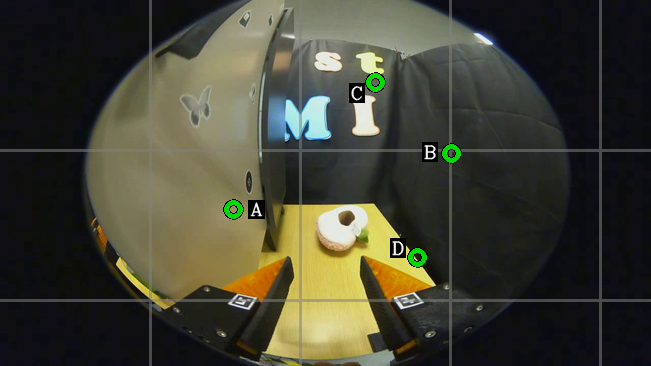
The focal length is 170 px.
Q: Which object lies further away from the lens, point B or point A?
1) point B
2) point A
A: 1) point B
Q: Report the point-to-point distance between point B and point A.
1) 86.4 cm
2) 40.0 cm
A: 1) 86.4 cm
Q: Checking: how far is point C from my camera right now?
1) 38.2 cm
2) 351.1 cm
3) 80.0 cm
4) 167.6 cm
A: 3) 80.0 cm
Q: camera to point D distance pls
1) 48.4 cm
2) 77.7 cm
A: 2) 77.7 cm
